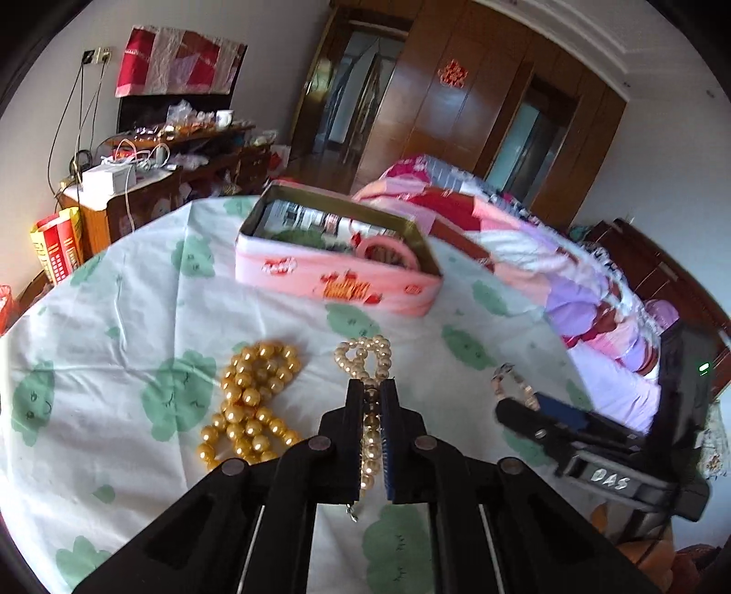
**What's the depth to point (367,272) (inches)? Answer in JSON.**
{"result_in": 9.4}

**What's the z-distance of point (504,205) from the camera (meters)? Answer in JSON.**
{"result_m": 1.203}

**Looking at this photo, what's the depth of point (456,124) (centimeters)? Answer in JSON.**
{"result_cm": 229.6}

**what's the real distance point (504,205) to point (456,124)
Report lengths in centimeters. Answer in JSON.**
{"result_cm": 180.5}

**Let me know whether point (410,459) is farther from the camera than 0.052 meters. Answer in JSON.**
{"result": true}

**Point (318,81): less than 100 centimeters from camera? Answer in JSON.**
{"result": false}

